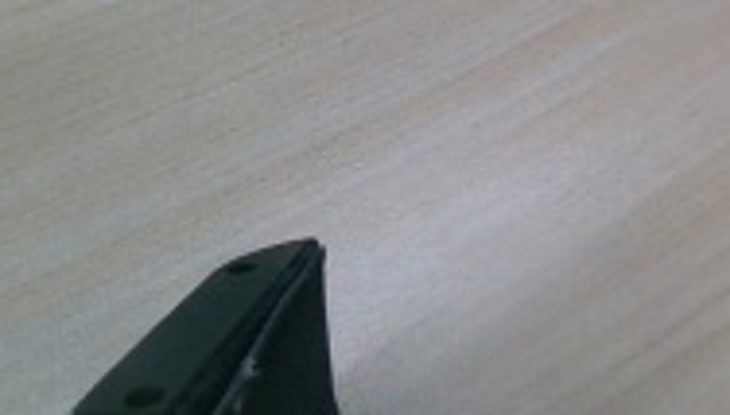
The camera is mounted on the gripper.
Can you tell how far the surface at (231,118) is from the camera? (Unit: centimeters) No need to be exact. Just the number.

15

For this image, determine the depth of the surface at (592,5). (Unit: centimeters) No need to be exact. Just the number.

16

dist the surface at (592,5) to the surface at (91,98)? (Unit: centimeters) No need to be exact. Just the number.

9

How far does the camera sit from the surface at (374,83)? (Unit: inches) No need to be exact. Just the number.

6

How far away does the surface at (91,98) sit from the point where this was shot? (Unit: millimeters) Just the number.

145

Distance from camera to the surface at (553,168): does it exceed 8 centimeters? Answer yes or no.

Yes

